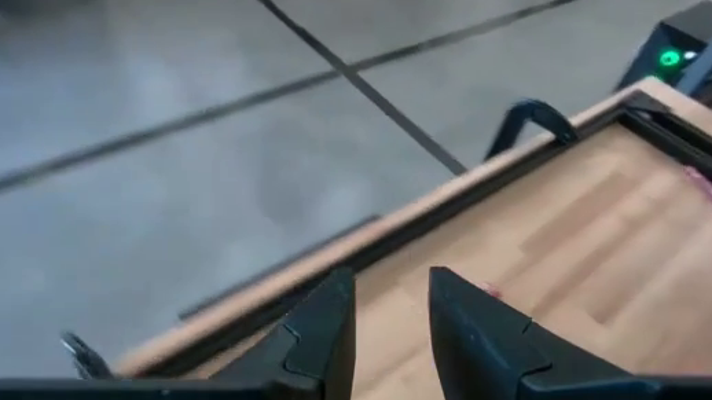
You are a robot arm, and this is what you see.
Input: Compute the norm of the vector from the surface at (632, 235) to the surface at (421, 46).
Output: I get 2.17 m.
Input: which one closer to camera, the surface at (692, 92) or the surface at (632, 235)?
Output: The nearer one is the surface at (632, 235).
Input: If I'm looking through this camera, how far away is the surface at (440, 243)?
Output: I'd estimate 0.49 m.
Input: Please estimate how far the surface at (304, 80) lies from the surface at (521, 94).
Output: My estimate is 1.10 m.
Input: What is the distance between the camera and the surface at (421, 46)?
Output: Depth: 2.50 m.
